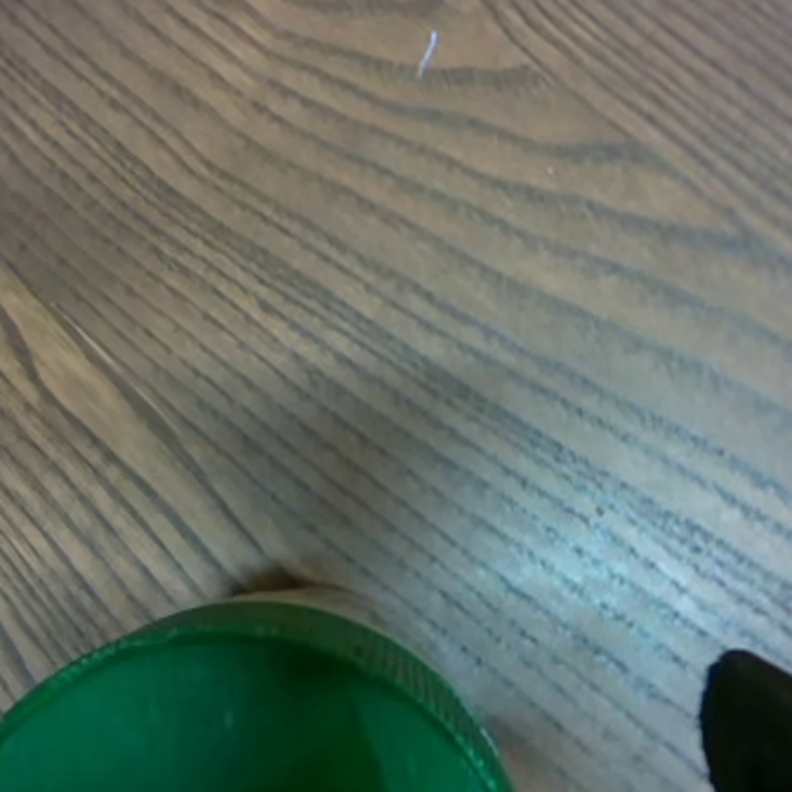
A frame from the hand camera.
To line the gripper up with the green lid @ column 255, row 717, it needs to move 0.8 cm left.
